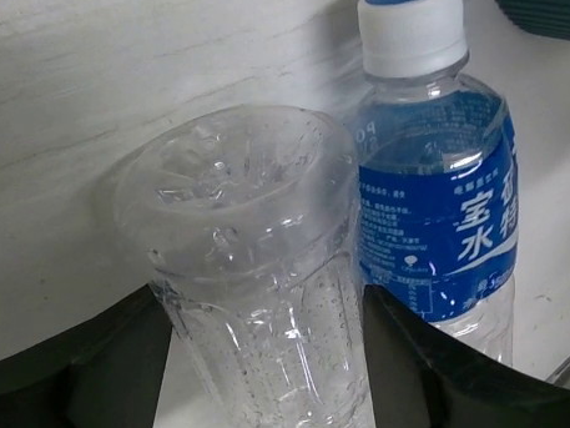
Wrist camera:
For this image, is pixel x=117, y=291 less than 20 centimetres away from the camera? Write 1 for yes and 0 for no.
1
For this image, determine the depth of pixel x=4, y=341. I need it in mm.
136 millimetres.
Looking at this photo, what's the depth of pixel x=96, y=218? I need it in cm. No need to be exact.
14 centimetres.
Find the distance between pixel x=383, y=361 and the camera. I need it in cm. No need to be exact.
11 centimetres.
